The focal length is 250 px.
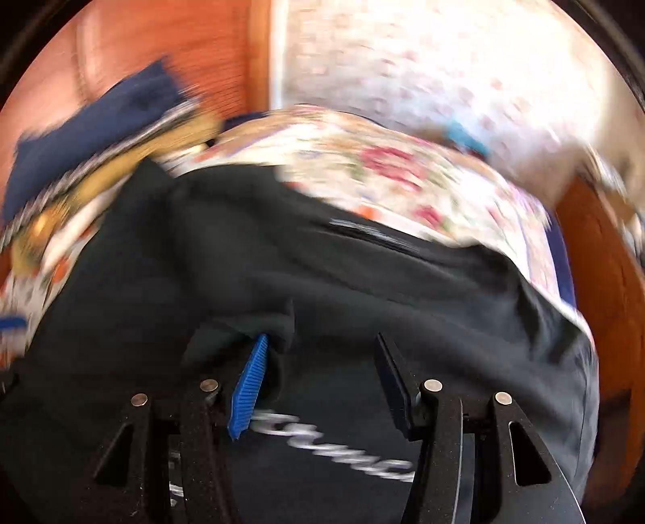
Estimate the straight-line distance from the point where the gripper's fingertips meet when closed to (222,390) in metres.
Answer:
0.069

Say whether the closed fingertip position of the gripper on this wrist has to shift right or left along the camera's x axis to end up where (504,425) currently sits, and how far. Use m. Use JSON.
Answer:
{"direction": "right", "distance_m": 0.053}

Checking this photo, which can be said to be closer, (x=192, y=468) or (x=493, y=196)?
(x=192, y=468)

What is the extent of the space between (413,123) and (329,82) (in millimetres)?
656

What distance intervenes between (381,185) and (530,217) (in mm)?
576

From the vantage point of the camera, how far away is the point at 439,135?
135.8cm

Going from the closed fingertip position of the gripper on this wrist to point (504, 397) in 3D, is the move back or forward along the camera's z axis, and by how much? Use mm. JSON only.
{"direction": "back", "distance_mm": 68}

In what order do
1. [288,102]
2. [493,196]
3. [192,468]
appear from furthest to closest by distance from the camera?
[288,102]
[493,196]
[192,468]

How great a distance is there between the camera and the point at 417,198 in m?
0.588

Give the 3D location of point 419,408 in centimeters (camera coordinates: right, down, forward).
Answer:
(3.1, 4.2, 6.8)

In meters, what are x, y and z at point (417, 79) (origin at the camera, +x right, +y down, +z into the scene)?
(0.609, -1.242, 1.151)

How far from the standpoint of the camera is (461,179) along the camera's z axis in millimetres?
692

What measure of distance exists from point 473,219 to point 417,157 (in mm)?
306

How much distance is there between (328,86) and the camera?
1.430m

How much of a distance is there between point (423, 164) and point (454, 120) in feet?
3.237

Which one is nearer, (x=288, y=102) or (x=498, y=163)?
(x=498, y=163)

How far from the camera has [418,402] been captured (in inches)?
2.73

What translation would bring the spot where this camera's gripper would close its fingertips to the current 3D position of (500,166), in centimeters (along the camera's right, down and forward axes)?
(117.1, -74.8, 109.3)

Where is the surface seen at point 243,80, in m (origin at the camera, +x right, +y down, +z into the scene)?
(-0.355, -0.876, 0.838)

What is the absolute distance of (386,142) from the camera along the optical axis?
76.8 centimetres

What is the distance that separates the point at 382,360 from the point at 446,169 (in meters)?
0.832

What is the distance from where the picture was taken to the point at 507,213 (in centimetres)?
61.5

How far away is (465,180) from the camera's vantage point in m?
0.691

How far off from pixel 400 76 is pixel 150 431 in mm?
1829

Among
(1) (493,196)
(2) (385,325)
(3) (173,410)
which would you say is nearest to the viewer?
(3) (173,410)

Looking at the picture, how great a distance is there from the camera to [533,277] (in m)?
0.458

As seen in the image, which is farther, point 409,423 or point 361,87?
point 361,87
